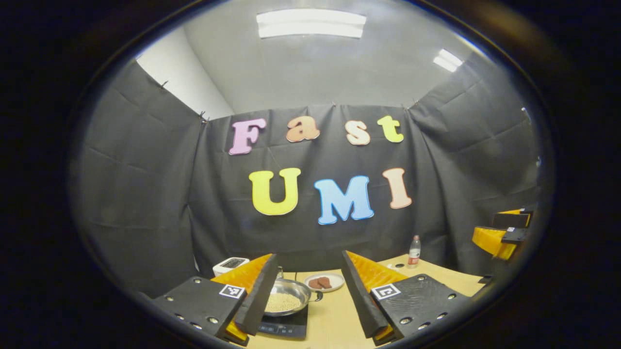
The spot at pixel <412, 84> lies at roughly 188.7 centimeters from the camera.
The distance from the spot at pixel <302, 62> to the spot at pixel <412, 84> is 199.6 centimeters.
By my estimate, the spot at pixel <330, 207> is 96.5 centimeters from the camera.
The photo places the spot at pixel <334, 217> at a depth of 94.9 centimeters.
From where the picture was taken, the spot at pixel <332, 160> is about 106.5 centimeters away.
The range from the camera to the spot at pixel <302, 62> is 183.0 centimeters.
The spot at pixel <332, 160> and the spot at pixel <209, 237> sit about 108.2 centimeters from each other.
